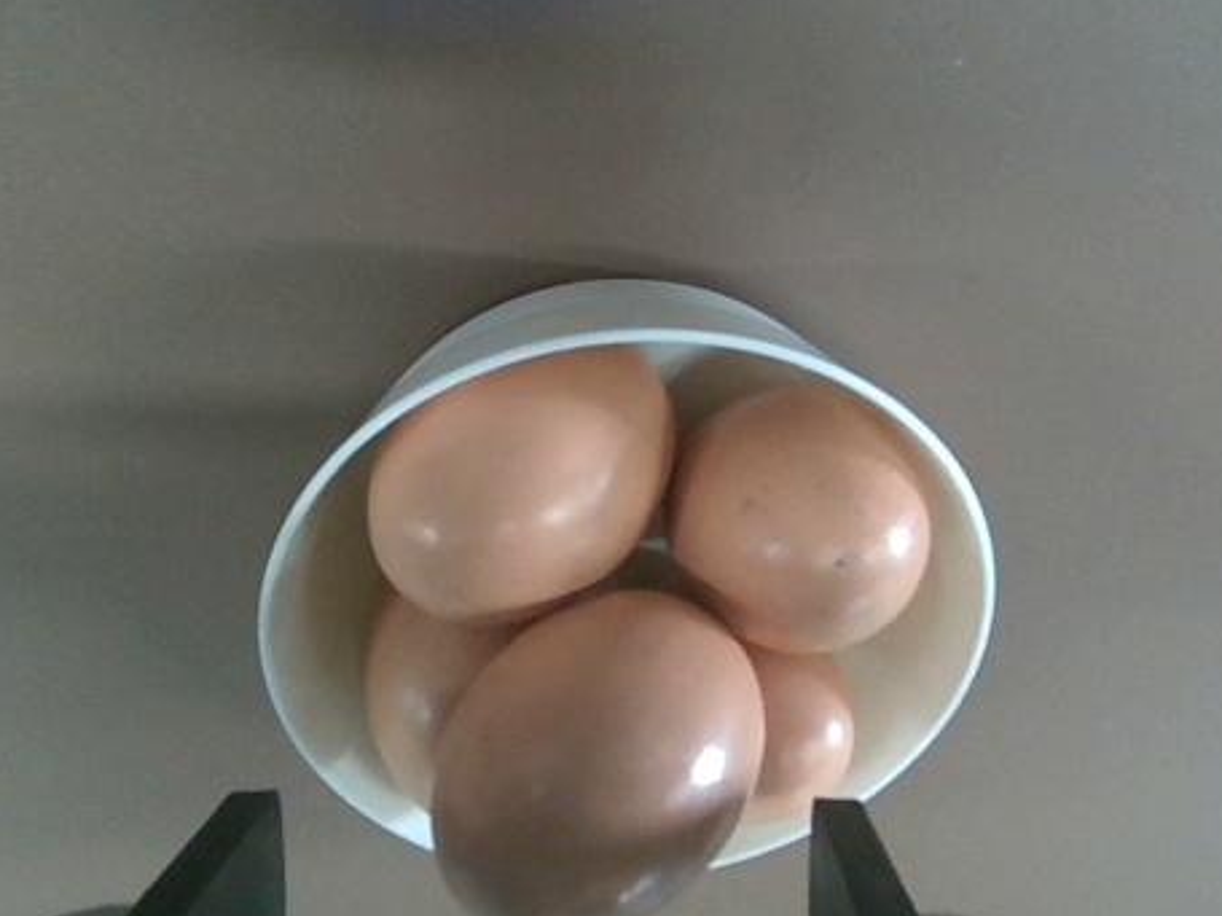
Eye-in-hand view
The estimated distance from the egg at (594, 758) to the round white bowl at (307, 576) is 0.055 meters.
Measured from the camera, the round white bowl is 0.164 meters away.
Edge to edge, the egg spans 0.055 meters.
